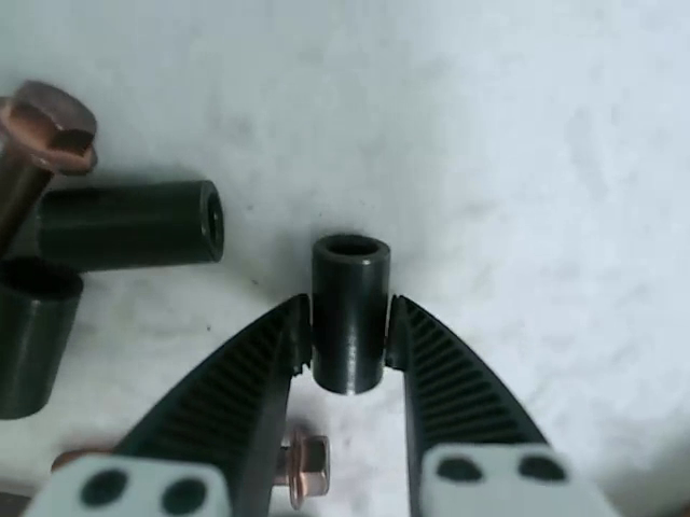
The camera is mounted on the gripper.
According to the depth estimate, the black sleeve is 4.6in from the camera.
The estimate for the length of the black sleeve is 1.7in.
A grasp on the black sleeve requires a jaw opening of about 0.7in.
